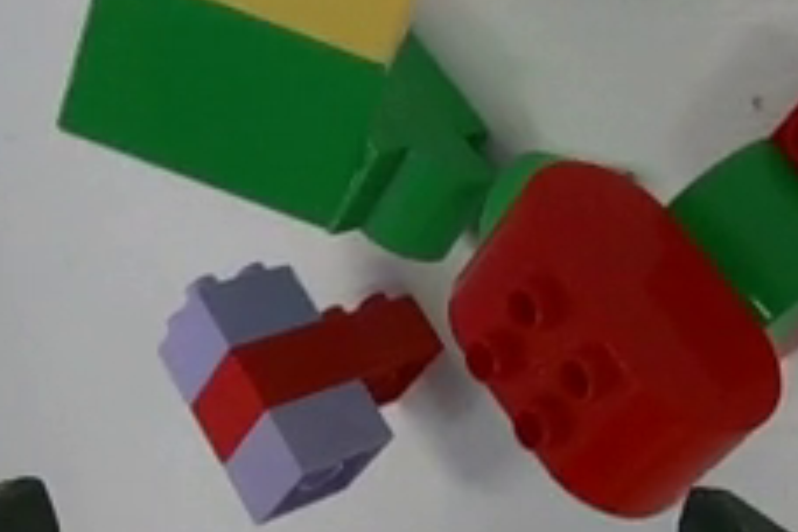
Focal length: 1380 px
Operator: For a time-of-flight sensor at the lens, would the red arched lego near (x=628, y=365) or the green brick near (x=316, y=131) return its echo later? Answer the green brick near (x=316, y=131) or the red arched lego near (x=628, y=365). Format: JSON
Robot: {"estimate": "the red arched lego"}
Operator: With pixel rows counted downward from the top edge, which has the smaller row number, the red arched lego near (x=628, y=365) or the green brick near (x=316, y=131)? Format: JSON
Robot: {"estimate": "the green brick"}
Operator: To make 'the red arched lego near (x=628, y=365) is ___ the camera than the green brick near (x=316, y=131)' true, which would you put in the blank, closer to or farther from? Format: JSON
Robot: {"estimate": "farther from"}
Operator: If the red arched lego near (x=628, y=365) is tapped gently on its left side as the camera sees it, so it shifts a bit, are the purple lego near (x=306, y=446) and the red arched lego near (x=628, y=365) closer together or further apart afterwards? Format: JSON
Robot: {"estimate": "further apart"}
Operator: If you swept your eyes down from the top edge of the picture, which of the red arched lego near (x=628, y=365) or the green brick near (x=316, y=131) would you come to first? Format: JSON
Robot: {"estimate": "the green brick"}
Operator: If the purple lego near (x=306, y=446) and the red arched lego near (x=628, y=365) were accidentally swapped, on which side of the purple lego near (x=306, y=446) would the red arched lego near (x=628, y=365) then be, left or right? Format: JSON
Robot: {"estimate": "left"}
